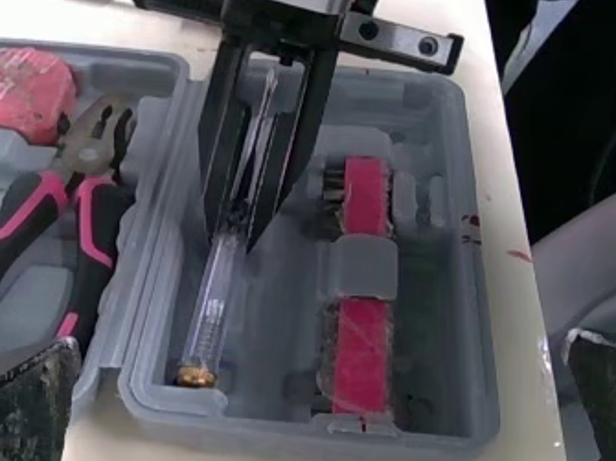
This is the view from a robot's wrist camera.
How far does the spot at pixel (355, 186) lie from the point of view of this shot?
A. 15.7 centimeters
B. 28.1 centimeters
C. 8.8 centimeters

B. 28.1 centimeters

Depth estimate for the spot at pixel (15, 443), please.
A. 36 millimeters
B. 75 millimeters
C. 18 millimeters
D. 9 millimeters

B. 75 millimeters

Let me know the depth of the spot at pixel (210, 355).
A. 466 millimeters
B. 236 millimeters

B. 236 millimeters

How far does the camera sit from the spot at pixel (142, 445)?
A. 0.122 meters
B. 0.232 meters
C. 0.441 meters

B. 0.232 meters

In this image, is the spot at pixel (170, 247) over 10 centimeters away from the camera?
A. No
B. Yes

B. Yes

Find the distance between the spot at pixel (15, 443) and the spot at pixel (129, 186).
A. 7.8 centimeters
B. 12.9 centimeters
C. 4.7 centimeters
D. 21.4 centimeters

D. 21.4 centimeters

